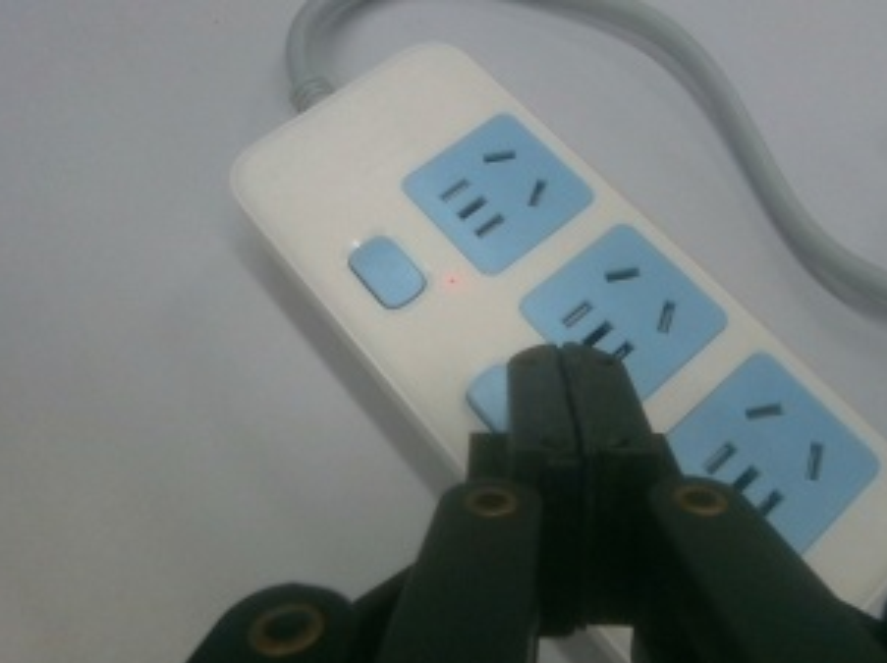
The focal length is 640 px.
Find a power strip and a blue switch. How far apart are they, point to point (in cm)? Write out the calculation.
Power strip: pixel (464, 243), depth ~ 14.6 cm
Blue switch: pixel (387, 272), depth ~ 14.3 cm
Gap across the image ~ 1.8 cm
Depth gap = 14.6 - 14.3 = 0.3 cm
Distance = sqrt(gap across the image**2 + depth gap**2) = sqrt(1.8**2 + 0.3**2) = 1.8 cm
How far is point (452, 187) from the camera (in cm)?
15.1
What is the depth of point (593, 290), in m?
0.142
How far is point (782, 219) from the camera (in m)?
0.180
